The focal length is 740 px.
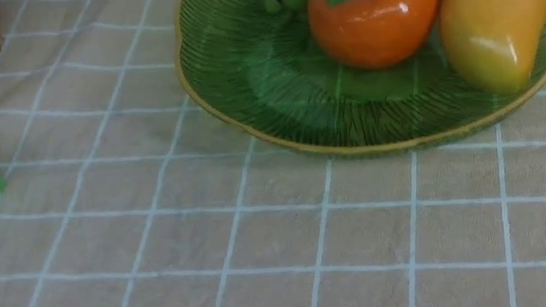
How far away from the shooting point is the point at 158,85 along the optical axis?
1.613ft

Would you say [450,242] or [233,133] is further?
[233,133]

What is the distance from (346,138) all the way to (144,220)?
0.119 m

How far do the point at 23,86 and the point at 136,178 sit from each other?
4.92 inches

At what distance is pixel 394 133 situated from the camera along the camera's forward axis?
1.365ft

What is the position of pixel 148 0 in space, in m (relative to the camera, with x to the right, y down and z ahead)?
(-0.088, -0.110, 0.551)

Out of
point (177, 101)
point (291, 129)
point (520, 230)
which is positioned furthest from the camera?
point (177, 101)

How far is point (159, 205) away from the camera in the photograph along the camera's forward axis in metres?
0.427

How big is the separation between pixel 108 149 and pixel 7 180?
5.9 cm

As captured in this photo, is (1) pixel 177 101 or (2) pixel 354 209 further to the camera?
(1) pixel 177 101

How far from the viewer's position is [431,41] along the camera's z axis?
1.507ft

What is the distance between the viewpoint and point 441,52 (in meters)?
0.451

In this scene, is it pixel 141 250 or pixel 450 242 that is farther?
pixel 141 250

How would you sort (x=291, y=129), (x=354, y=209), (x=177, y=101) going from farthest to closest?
(x=177, y=101)
(x=291, y=129)
(x=354, y=209)

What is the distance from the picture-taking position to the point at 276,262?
38.4 cm

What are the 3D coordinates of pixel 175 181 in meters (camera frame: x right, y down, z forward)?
(-0.055, 0.016, 0.435)

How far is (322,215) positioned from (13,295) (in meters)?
0.163

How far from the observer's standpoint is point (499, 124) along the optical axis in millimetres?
407

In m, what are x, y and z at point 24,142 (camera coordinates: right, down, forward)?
(-0.150, -0.007, 0.483)

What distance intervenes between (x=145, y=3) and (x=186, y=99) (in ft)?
0.359

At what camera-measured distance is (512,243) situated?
1.171 ft

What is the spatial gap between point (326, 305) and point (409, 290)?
0.135 ft

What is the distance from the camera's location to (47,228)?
1.425 ft
